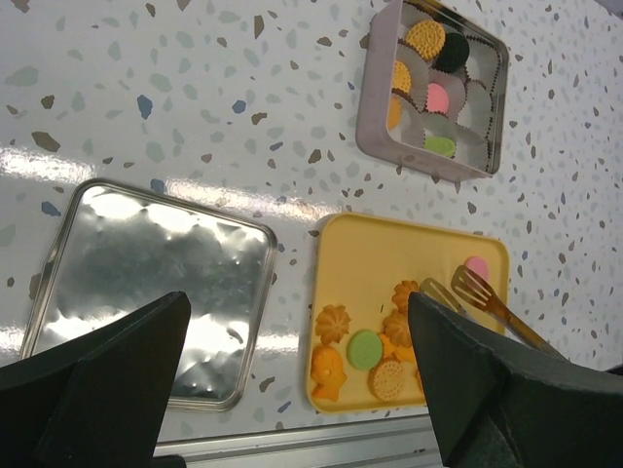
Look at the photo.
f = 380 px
What's the depth to the pink disc @ (438,102)? -> 0.477 m
Do I correct left or right to get aligned with the pink disc @ (438,102)? -> right
